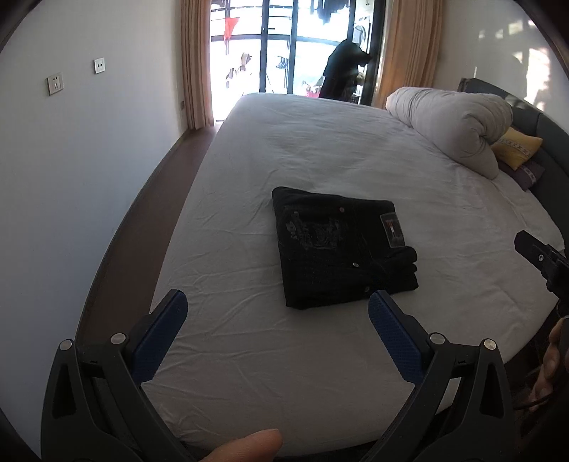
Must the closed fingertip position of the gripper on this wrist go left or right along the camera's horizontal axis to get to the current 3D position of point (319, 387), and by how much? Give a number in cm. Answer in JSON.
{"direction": "right", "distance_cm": 5.1}

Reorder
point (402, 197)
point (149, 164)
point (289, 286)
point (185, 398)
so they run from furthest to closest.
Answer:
point (149, 164) → point (402, 197) → point (289, 286) → point (185, 398)

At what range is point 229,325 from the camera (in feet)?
0.88

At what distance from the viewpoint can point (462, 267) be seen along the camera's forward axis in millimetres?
360

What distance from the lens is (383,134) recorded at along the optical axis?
86.8 centimetres

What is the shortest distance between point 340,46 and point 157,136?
5.526 ft

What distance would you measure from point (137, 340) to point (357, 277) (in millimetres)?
293

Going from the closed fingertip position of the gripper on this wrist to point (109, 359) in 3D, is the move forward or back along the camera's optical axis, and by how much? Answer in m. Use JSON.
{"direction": "back", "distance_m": 0.081}

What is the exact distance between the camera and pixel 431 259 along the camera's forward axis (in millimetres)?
374

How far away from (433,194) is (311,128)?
506mm

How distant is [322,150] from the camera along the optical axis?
64.7 cm

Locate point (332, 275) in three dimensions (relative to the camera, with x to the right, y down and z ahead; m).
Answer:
(0.077, 0.062, 0.302)

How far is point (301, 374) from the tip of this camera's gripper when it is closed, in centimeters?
17.5

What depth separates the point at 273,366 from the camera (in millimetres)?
235

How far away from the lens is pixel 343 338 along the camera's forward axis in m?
0.27

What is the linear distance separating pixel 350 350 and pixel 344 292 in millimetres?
83

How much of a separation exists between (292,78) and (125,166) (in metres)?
1.96

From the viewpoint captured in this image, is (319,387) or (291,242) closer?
(319,387)

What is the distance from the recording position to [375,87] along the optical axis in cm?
187.7

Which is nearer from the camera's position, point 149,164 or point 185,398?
point 185,398

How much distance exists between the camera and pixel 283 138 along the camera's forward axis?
0.69 m

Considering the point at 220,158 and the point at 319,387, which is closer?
the point at 319,387

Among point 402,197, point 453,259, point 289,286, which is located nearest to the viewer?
point 289,286

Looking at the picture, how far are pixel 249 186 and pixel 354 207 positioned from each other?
232 mm

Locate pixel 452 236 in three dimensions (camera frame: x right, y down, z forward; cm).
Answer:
(44.0, 1.3, 43.0)

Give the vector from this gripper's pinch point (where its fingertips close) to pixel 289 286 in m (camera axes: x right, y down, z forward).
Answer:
(0.015, 0.040, 0.165)

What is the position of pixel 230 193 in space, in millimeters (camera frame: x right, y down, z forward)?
(-102, -80, 460)
